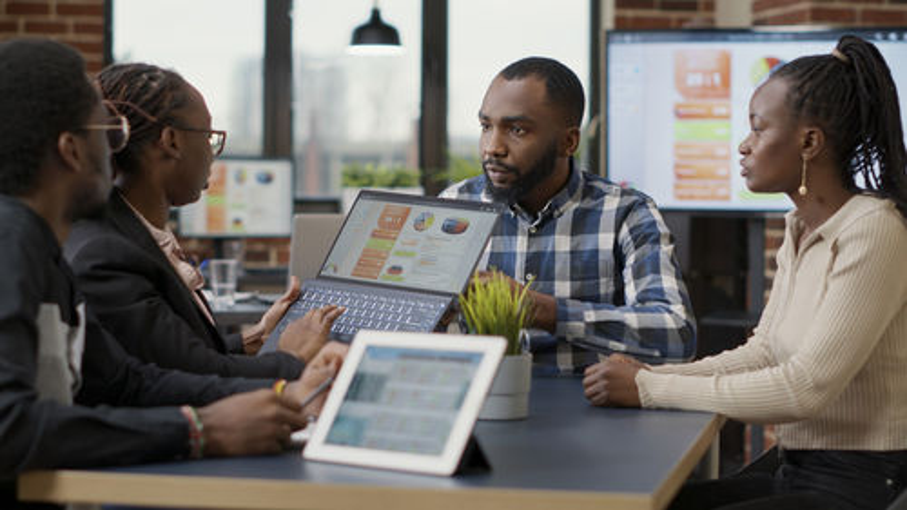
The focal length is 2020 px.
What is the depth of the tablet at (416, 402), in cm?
296.9
